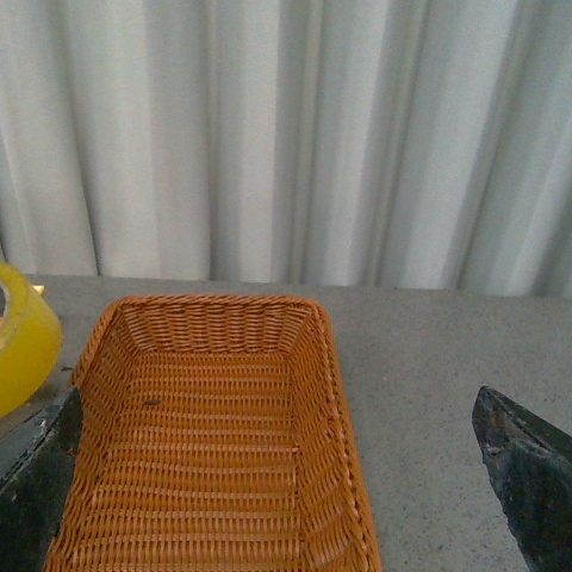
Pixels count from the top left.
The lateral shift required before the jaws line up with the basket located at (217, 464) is 0.7 inches left.
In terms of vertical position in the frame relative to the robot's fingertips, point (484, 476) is further down.
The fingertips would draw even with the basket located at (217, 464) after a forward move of 7.9 inches.
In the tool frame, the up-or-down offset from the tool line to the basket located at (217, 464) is 10.3 inches down.
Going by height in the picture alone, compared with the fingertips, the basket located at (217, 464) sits lower.
